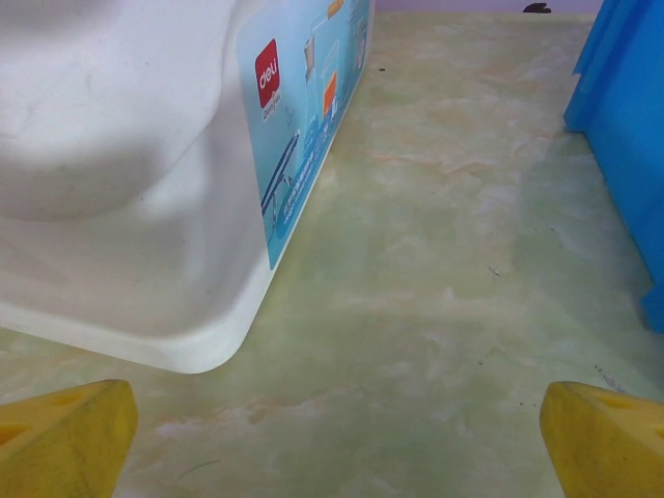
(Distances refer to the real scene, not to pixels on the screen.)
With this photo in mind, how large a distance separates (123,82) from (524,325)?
0.548 ft

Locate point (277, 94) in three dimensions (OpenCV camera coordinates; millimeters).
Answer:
(-18, -49, 131)

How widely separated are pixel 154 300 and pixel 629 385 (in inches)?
6.75

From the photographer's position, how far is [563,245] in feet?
0.65

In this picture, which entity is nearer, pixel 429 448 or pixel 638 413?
pixel 638 413

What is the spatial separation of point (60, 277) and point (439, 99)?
253 millimetres

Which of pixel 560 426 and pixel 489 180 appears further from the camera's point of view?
pixel 489 180

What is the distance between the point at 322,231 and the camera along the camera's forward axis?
20.9cm

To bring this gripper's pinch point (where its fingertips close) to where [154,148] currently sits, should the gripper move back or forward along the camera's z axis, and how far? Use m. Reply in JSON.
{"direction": "back", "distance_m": 0.017}

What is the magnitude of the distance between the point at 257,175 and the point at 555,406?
103 millimetres

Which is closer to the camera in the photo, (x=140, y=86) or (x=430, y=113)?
(x=140, y=86)

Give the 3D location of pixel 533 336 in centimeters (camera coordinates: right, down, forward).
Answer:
(8.4, 3.6, 16.8)

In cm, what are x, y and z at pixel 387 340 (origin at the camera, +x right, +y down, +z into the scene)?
(2.3, 3.8, 17.0)

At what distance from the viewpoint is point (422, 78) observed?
300 mm

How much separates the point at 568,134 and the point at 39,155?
0.900 ft

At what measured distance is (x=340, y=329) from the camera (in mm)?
174

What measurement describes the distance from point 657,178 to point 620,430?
0.506 feet

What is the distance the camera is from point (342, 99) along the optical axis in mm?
237

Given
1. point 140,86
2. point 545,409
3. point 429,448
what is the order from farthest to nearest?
point 429,448
point 545,409
point 140,86

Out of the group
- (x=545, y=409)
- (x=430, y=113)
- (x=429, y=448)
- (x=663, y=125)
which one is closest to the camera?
(x=545, y=409)

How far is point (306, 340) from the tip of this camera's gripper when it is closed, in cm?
7.7

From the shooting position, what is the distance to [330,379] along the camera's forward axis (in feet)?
0.53

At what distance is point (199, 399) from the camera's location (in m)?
0.16

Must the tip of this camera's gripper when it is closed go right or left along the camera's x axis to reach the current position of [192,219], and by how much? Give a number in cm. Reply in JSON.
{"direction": "left", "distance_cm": 3.5}

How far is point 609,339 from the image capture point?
0.543 feet

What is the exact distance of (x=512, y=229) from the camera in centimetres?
20.4

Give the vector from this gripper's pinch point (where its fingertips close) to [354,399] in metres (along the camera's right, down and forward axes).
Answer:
(0.007, 0.028, 0.059)
